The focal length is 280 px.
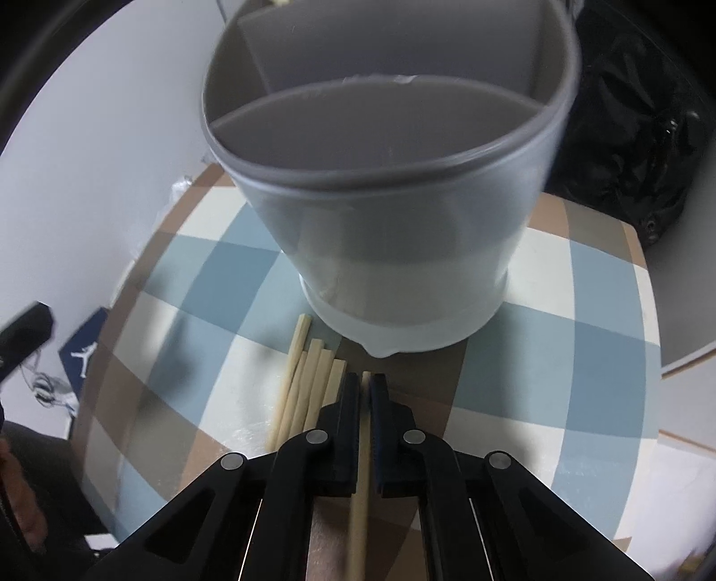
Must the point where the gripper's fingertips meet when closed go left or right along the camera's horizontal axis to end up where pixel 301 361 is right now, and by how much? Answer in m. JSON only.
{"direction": "left", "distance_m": 0.034}

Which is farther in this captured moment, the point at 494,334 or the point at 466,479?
the point at 494,334

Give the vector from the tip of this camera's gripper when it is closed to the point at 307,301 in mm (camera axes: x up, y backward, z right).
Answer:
(42, -27, -34)

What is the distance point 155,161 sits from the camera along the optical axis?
636mm

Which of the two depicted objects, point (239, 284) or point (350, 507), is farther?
point (239, 284)

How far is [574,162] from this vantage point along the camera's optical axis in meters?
0.208

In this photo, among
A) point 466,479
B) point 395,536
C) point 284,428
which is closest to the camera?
point 466,479

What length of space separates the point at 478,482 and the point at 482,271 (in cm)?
6.3

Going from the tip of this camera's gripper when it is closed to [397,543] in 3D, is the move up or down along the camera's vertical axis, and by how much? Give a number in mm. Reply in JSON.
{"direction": "down", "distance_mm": 71}

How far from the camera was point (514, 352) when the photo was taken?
0.409 ft

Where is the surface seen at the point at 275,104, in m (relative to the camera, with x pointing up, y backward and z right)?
(0.054, -0.054, -0.023)

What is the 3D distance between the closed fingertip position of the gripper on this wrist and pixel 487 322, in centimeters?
7.0

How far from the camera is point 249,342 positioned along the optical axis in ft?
0.490

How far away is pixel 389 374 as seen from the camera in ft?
0.429

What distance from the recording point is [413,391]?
12.5cm

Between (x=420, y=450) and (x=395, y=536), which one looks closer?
(x=420, y=450)

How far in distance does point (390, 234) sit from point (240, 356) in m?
0.126

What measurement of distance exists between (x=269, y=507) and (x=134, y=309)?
0.223 metres

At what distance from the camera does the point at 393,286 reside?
8.0 centimetres

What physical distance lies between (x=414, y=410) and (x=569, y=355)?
0.298 feet

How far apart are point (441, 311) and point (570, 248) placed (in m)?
0.125

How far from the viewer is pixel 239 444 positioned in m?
0.124

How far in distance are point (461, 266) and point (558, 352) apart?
0.316 feet

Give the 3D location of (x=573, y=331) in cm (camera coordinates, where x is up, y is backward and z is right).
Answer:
(-1.1, -12.2, 11.7)

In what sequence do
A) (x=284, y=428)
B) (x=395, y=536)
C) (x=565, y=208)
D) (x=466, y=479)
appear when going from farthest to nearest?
(x=565, y=208)
(x=284, y=428)
(x=395, y=536)
(x=466, y=479)

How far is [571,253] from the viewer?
143 millimetres

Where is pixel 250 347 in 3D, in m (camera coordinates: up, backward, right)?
(-0.021, -0.148, -0.066)
